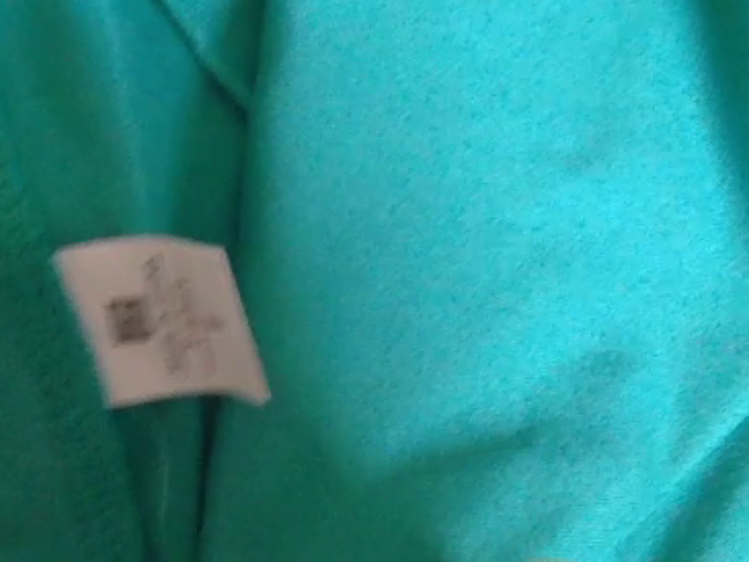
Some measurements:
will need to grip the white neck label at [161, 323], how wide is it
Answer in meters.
0.019

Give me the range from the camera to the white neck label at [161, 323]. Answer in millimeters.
97

